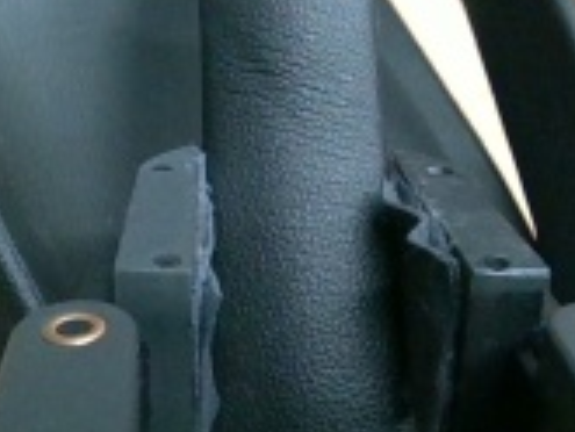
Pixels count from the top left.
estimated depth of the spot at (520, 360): 81 mm
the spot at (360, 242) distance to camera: 97 mm
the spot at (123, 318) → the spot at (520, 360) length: 41 mm
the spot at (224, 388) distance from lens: 90 mm
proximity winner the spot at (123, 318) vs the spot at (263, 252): the spot at (123, 318)
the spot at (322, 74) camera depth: 103 mm
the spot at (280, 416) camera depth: 90 mm
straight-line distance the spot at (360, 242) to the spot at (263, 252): 13 mm
